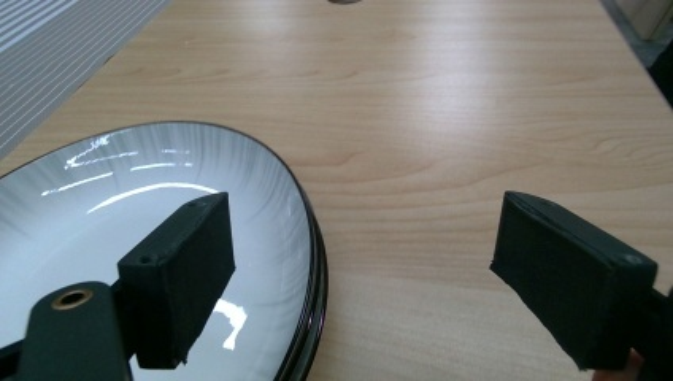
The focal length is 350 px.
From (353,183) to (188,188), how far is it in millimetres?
94

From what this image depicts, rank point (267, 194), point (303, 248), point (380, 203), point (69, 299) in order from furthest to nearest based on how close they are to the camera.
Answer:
point (380, 203) → point (267, 194) → point (303, 248) → point (69, 299)

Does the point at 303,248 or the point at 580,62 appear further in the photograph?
the point at 580,62

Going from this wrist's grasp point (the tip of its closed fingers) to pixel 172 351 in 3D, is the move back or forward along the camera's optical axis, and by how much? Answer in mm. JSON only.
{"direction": "back", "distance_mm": 46}

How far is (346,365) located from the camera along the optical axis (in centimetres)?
14.6

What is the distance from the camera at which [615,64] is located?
0.849 feet

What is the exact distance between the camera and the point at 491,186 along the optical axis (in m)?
0.199

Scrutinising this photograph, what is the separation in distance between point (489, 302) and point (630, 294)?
0.104m

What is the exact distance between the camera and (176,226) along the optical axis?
7.6cm

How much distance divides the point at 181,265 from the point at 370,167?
0.162m

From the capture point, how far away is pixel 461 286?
16.3cm

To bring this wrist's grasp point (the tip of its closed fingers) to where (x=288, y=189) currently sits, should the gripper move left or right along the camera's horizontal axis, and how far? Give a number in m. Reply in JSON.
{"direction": "left", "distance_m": 0.030}

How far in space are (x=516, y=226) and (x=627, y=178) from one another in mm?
160

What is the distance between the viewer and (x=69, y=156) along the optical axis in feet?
0.596

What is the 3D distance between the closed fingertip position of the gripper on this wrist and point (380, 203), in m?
0.089

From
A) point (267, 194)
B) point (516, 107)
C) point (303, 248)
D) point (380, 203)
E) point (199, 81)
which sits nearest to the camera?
point (303, 248)

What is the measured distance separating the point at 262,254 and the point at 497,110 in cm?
18.7

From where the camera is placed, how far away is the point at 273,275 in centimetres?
15.7

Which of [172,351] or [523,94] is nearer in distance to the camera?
[172,351]

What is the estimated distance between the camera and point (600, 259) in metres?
0.062

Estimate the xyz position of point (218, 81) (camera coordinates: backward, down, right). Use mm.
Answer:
(-303, -95, -103)

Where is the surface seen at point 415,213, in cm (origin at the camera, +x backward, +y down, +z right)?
(-19.3, 1.3, 4.4)

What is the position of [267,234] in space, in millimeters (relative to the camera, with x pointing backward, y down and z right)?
(-162, 21, -32)

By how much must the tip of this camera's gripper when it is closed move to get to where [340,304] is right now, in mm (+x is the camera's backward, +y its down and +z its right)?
(-52, 48, -7)

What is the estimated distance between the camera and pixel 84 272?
0.170m

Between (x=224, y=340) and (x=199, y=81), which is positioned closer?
(x=224, y=340)

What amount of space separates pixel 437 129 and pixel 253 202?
0.135m
